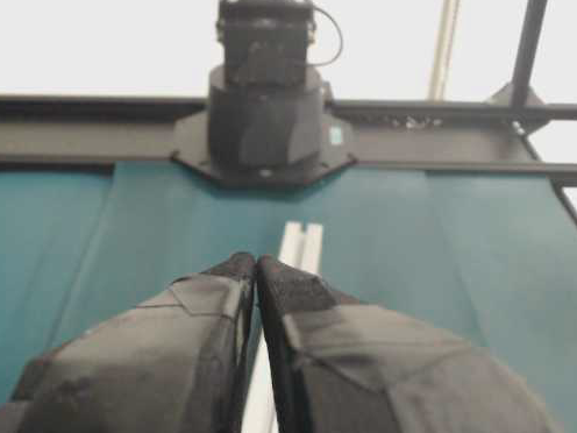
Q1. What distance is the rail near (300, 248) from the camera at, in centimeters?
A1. 70.0 cm

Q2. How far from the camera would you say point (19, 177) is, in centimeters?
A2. 83.6 cm

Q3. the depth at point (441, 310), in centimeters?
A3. 63.5 cm

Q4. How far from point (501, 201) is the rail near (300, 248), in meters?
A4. 0.254 m

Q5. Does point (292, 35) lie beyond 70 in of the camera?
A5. nope

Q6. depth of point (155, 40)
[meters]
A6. 1.115 m

